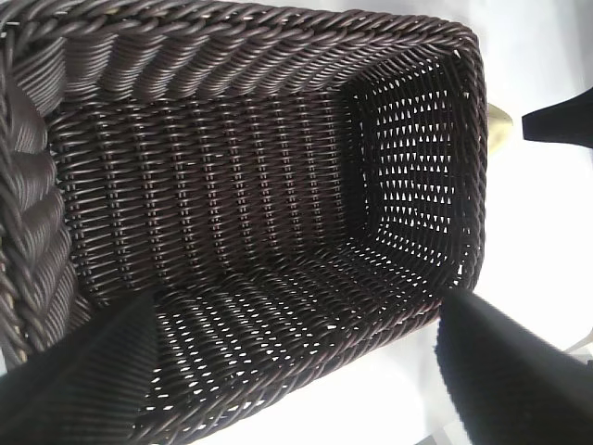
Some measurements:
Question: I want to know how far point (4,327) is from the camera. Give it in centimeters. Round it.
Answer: 16 centimeters

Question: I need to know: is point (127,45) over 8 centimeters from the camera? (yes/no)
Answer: Yes

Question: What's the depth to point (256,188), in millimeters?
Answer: 309 millimeters

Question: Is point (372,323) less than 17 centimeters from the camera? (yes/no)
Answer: No

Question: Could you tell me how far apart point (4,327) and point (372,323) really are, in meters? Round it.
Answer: 0.18 meters

